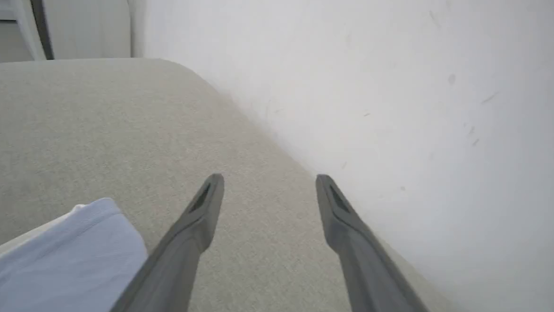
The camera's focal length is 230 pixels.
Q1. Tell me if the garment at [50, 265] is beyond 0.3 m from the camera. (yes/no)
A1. no

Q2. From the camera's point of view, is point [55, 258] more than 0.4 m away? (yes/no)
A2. no

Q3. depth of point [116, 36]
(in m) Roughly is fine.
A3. 0.97 m

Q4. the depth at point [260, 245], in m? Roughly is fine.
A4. 0.30 m

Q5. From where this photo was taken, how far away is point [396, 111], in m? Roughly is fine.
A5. 0.45 m

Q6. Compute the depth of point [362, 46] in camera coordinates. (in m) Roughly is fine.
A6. 0.45 m

